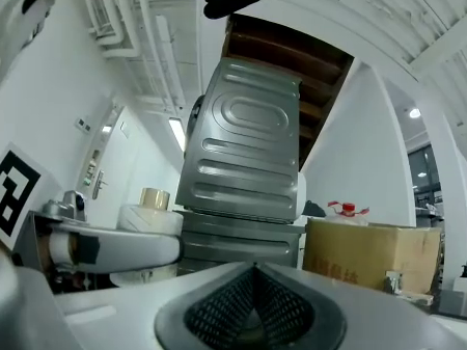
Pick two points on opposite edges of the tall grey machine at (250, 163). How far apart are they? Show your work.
Actual span ≈ 46.1 cm
Opposite edges: (184, 166), (298, 162)
Span in pixels = √((298 - 184)² + (166 - 162)²) = 114 px
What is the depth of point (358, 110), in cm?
124.3
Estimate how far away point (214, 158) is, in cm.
58.1
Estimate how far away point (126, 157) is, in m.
1.862
